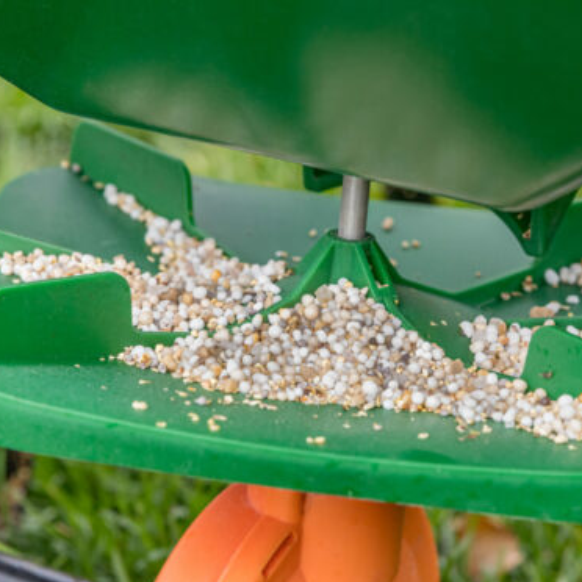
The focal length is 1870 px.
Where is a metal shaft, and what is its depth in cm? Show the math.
Pixel: (354, 208)
Opposite edges: (351, 240), (355, 177)
Apparent span = √((355 - 351)² + (240 - 177)²) = 63 px
Actual span ≈ 1.9 cm
Depth = focal length · actual span / apparent span = 1870 · 1.9 / 63 = 56.4 cm
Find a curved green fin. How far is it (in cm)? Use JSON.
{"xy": [58, 321], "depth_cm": 50.6}
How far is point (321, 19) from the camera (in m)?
0.46
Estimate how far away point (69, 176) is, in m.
0.66
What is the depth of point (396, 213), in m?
0.68
